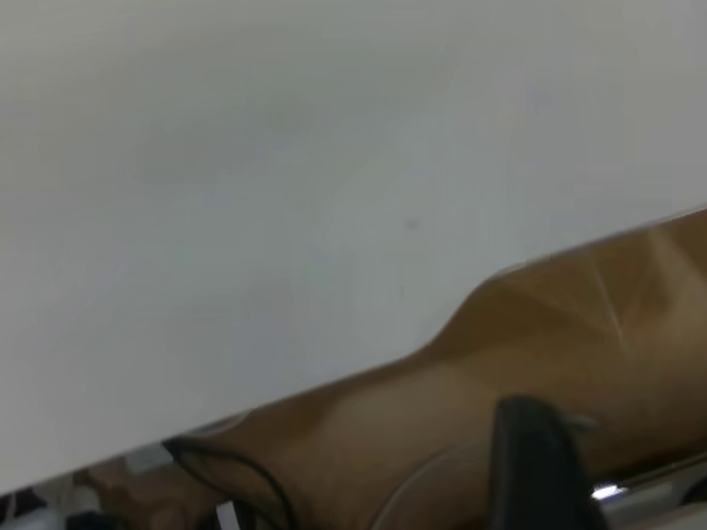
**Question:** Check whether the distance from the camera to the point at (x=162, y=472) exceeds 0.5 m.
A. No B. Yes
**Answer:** B

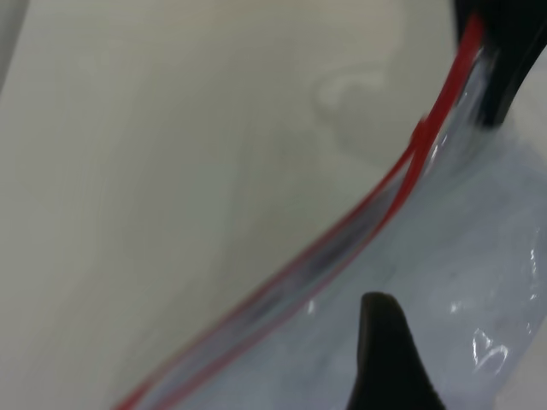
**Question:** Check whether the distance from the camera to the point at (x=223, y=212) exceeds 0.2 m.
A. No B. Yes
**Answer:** B

